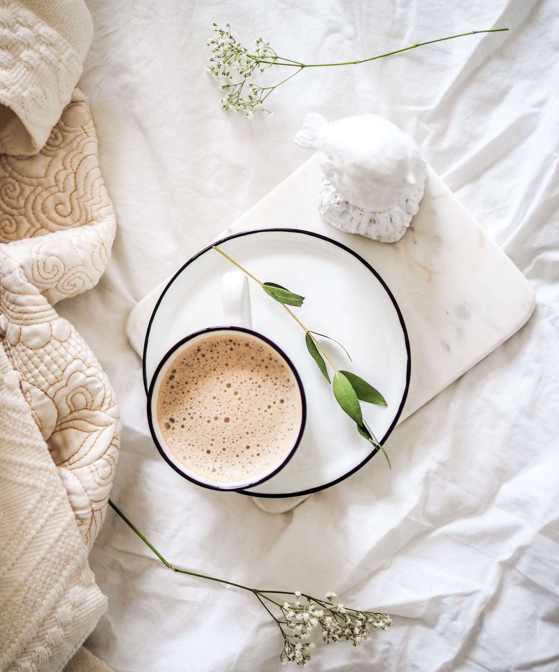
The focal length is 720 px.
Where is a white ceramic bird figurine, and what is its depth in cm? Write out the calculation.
Location: (366, 174)
Endpoints: (315, 112), (405, 232)
Size in the image = sqrt((405 - 315)^2 + (232 - 112)^2) = 150 px
Physical size: about 8.2 cm
Distance from the camera = focal length * physical size / size in the image = 720 * 8.2 / 150 = 39.4 cm
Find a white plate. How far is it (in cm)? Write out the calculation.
Location: (321, 311)
Endpoints: (220, 240), (383, 466)
Size in the image = sqrt((383 - 220)^2 + (466 - 240)^2) = 279 px
Physical size: about 17.0 cm
Distance from the camera = focal length * physical size / size in the image = 720 * 17.0 / 279 = 43.9 cm
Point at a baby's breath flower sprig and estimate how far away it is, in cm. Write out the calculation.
Location: (264, 60)
Endpoints: (213, 74), (506, 29)
Size in the image = sqrt((506 - 213)^2 + (74 - 29)^2) = 296 px
Physical size: about 19.2 cm
Distance from the camera = focal length * physical size / size in the image = 720 * 19.2 / 296 = 46.7 cm
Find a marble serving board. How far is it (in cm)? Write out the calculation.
Location: (416, 274)
Endpoints: (188, 250), (530, 311)
Size in the image = sqrt((530 - 188)^2 + (311 - 250)^2) = 347 px
Physical size: about 21.2 cm
Distance from the camera = focal length * physical size / size in the image = 720 * 21.2 / 347 = 44.0 cm
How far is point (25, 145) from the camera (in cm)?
45.0
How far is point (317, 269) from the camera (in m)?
0.439
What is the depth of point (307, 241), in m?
0.436
